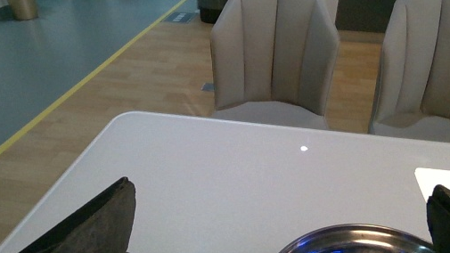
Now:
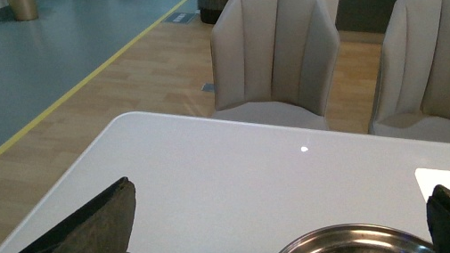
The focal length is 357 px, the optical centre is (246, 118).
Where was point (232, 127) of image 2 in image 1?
[231, 127]
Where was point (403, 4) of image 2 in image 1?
[403, 4]
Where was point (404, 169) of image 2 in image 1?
[404, 169]
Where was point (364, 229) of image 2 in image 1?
[363, 229]
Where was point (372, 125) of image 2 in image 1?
[372, 124]
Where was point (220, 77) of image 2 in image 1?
[220, 76]
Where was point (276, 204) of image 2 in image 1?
[276, 204]
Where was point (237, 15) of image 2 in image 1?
[237, 15]
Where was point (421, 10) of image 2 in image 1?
[421, 9]
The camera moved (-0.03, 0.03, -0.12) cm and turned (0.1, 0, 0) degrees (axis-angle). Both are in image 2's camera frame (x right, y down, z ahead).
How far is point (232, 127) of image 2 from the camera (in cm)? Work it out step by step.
Same point in image 1: (231, 127)
Lens distortion: small
Corrected for the turn = (231, 127) rotated by (-0.1, 0, 0) degrees = (231, 128)
Shift in x = 231 - 232 = -1 px, too small to triangulate
Depth by eye ≈ 79.7 cm
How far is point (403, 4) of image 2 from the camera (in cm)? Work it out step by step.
Same point in image 1: (403, 4)
Lens distortion: small
Corrected for the turn = (403, 4) rotated by (-0.1, 0, 0) degrees = (403, 5)
Shift in y = 5 - 4 = 1 px, too small to triangulate
Depth by eye ≈ 124.3 cm
